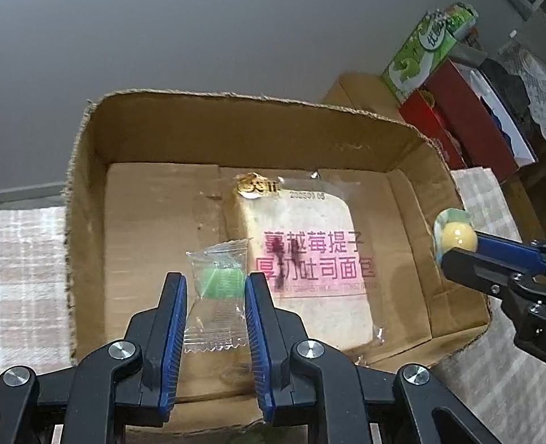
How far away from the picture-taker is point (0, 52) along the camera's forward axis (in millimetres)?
402

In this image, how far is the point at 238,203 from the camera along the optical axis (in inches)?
7.99

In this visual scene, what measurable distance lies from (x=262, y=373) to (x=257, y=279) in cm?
4.0

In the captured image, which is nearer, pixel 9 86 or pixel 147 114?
pixel 147 114

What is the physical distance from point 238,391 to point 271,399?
12.0 cm

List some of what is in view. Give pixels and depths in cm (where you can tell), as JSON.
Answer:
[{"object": "cardboard box", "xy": [421, 156], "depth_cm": 27.6}, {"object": "clear green candy", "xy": [217, 287]}]

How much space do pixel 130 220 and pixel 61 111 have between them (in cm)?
56.2

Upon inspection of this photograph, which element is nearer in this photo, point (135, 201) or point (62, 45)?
point (135, 201)

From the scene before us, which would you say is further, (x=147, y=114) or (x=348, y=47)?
(x=348, y=47)

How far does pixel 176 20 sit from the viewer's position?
515 mm

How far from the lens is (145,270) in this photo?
19.5 cm

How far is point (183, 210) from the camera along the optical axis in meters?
0.220

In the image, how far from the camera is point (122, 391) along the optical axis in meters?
0.068

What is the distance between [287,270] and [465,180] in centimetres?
30.4

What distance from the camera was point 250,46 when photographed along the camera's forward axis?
0.636 meters

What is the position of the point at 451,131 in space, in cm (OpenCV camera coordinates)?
(44.2, -20.6, 75.1)

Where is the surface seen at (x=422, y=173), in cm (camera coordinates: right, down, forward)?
(12.9, -3.9, 27.8)

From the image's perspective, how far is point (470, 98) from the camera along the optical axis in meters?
0.674
